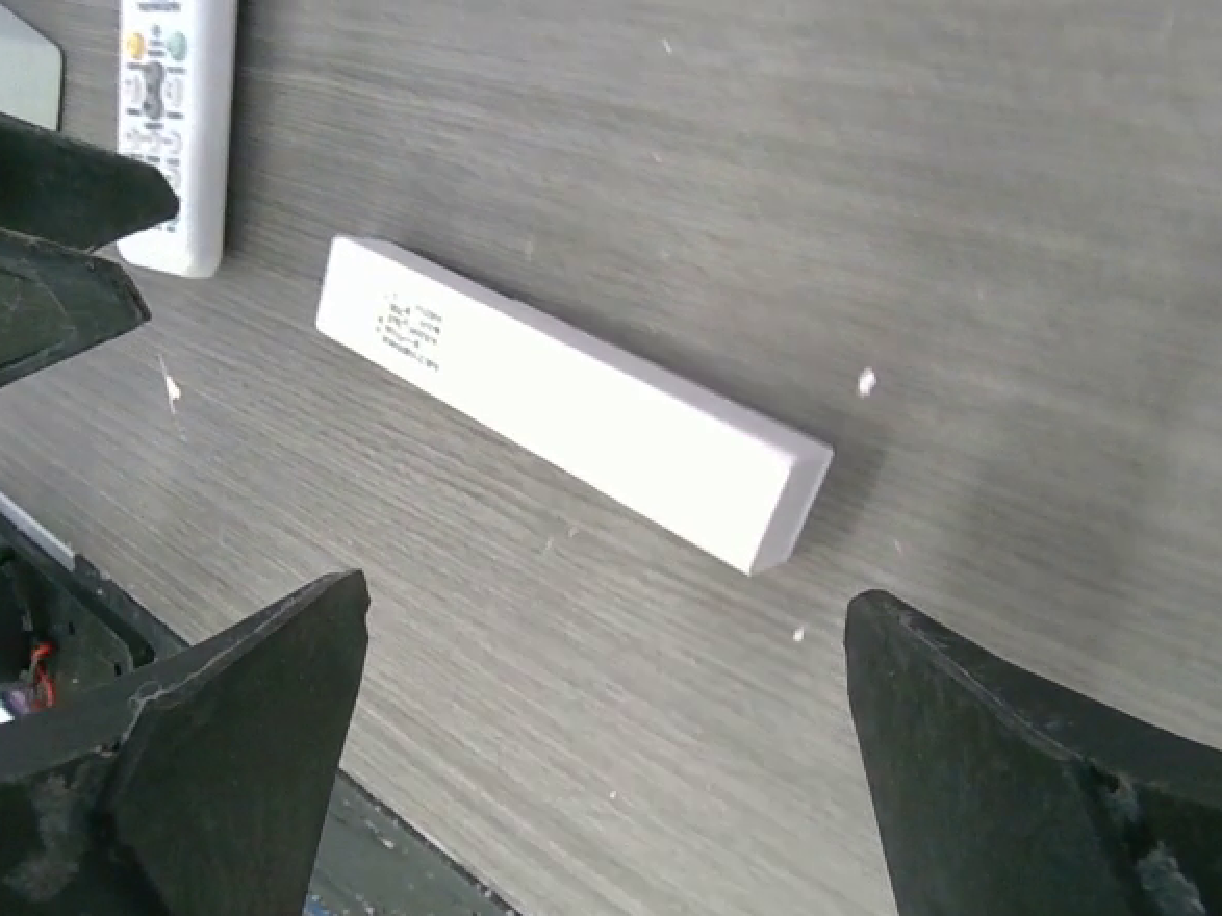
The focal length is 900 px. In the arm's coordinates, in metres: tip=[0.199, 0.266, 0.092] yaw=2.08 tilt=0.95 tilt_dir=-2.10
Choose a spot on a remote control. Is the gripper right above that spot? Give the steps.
Remote control: at (175, 51)
Spot straight below the gripper: (761, 556)
Error right in the picture ≈ -0.208 m
Error up in the picture ≈ 0.147 m
Picture right, in the arm's axes = (cos(yaw), sin(yaw)) = (cos(2.08), sin(2.08)) = (-0.487, 0.873)
Picture up, in the arm's axes = (-sin(yaw), cos(yaw)) = (-0.873, -0.487)
Move = error right · picture right + error up · picture up = -0.208 · (-0.487, 0.873) + 0.147 · (-0.873, -0.487) = (-0.027, -0.253) m
Goal = tip + move = (0.199, 0.266) + (-0.027, -0.253) = (0.172, 0.013) m
Distance to move = √((-0.027)² + (-0.253)²) = 0.254 m
Lined up (within 0.02 m)? 0.254 ≥ 0.02, so no
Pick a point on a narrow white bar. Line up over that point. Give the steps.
Narrow white bar: at (690, 459)
Spot straight below the gripper: (761, 556)
Error right in the picture ≈ -0.016 m
Error up in the picture ≈ 0.022 m
Picture right, in the arm's axes = (cos(yaw), sin(yaw)) = (cos(2.08), sin(2.08)) = (-0.487, 0.873)
Picture up, in the arm's axes = (-sin(yaw), cos(yaw)) = (-0.873, -0.487)
Move = error right · picture right + error up · picture up = -0.016 · (-0.487, 0.873) + 0.022 · (-0.873, -0.487) = (-0.011, -0.025) m
Goal = tip + move = (0.199, 0.266) + (-0.011, -0.025) = (0.188, 0.241) m
Distance to move = √((-0.011)² + (-0.025)²) = 0.027 m
Lined up before moving (within 0.02 m)? 0.027 ≥ 0.02, so no
